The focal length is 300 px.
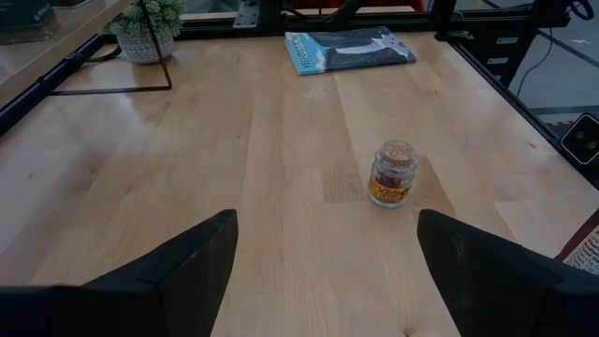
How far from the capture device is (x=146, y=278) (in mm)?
61

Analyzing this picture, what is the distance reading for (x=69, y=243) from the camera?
27.6 centimetres

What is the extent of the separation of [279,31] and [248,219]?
488 millimetres

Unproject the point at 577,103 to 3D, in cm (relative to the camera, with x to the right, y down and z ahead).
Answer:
(173.2, -43.0, 188.1)

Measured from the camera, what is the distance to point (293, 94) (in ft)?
1.524

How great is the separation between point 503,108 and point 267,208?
0.367 m

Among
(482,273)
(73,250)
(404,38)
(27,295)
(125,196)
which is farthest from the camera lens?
(404,38)

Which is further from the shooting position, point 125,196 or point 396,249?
point 125,196

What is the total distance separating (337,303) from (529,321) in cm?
18.5

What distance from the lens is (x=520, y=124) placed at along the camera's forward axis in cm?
39.8

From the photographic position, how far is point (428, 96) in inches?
17.80

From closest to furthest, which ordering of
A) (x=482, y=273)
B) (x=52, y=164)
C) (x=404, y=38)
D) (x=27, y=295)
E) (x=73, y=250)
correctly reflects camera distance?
(x=27, y=295) → (x=482, y=273) → (x=73, y=250) → (x=52, y=164) → (x=404, y=38)

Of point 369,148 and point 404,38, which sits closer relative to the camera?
point 369,148

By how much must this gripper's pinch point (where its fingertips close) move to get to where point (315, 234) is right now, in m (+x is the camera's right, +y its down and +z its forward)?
(0.003, 0.038, 0.169)

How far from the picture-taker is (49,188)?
1.078 ft

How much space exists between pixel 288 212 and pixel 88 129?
0.314m

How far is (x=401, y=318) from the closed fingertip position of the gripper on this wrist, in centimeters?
15.7

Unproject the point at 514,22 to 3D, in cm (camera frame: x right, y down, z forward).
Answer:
(44.4, -31.1, 62.6)

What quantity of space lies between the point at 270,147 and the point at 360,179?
11.8cm

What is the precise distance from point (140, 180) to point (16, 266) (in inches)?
4.91

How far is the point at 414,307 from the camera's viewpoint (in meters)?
0.228

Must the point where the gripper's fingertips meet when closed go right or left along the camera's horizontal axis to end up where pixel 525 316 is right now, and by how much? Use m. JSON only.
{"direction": "right", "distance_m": 0.036}

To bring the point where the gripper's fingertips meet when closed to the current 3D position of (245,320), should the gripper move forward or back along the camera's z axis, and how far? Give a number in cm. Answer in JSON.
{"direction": "forward", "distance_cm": 11.4}

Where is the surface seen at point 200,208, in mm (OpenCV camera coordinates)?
(-101, 36, 304)

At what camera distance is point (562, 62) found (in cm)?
228.1

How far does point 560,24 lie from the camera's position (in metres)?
0.650

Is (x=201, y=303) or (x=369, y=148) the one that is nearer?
(x=201, y=303)
